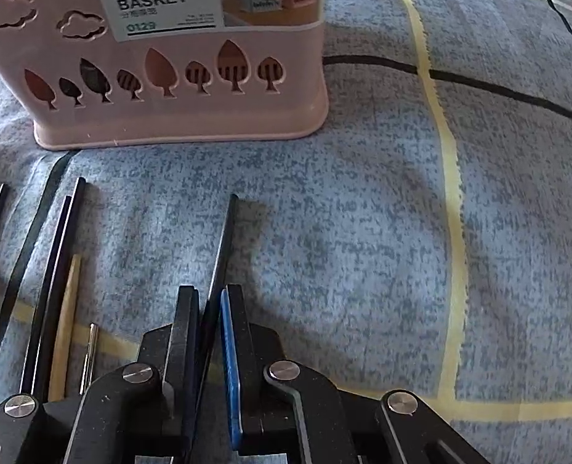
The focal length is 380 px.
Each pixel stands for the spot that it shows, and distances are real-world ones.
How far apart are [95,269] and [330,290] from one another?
0.087m

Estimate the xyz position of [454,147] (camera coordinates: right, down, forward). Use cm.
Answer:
(7.6, -3.5, 15.5)

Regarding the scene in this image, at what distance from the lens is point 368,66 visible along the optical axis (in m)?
0.176

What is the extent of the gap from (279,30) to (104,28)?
61mm

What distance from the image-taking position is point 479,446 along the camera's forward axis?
10.5cm

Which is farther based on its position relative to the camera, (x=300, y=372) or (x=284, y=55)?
(x=284, y=55)

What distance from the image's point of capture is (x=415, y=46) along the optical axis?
185 mm

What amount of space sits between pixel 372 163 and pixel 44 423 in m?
0.141

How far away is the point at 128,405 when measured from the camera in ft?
0.218

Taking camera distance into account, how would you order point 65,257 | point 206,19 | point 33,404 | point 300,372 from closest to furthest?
point 33,404 → point 300,372 → point 206,19 → point 65,257

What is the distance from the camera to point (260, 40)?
0.389ft

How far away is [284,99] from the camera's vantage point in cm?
14.6

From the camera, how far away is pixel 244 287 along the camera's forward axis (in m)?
0.130

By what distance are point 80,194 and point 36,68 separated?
0.057m

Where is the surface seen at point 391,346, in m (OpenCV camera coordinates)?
(0.037, 0.038, 0.121)

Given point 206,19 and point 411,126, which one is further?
point 411,126

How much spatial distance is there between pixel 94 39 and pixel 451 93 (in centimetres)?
16.3

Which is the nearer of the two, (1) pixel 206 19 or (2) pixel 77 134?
(1) pixel 206 19

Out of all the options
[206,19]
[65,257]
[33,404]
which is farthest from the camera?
[65,257]

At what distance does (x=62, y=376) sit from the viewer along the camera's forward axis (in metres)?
0.111

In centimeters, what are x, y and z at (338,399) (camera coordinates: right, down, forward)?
(1.2, 3.5, 7.5)

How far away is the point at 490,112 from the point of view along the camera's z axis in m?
0.165

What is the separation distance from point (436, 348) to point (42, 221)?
162mm
